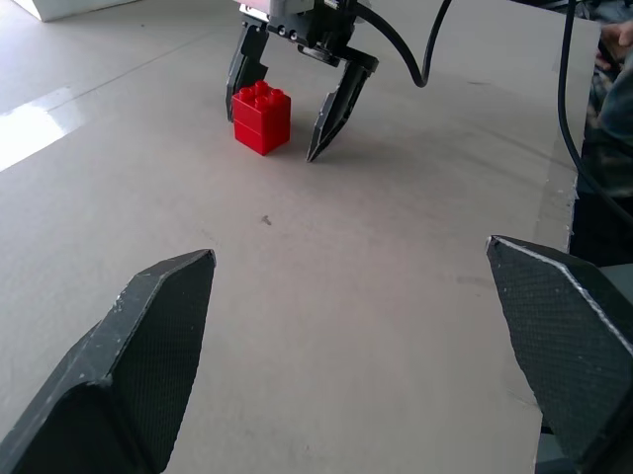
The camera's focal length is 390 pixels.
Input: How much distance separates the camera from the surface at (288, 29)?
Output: Close to 0.255 m.
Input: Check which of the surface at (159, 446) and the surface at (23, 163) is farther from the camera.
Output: The surface at (23, 163) is further.
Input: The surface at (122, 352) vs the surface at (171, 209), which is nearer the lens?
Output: The surface at (122, 352) is the nearer one.
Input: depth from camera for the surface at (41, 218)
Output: It's 0.226 m away.
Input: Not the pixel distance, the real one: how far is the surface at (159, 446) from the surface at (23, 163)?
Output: Just about 0.268 m.
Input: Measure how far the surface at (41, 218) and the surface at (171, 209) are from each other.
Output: Best guess: 0.074 m.
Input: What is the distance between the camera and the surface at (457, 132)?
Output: Roughly 0.326 m from the viewpoint.
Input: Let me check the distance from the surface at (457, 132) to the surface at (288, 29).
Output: That's roughly 0.161 m.
